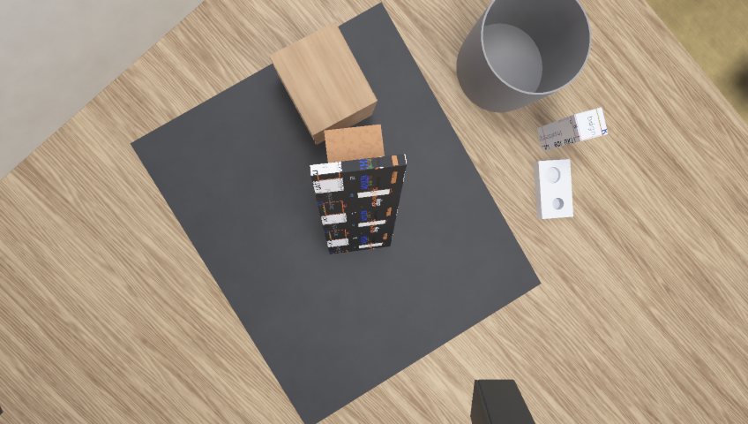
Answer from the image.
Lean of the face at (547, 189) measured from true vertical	90°
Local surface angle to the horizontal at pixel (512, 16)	87°
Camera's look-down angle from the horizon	85°
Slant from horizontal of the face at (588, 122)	0°
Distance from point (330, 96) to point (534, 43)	27 centimetres
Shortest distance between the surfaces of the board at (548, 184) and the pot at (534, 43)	7 centimetres
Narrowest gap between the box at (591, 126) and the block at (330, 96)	21 centimetres
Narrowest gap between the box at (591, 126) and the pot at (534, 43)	3 centimetres
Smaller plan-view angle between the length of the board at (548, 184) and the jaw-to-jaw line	85°
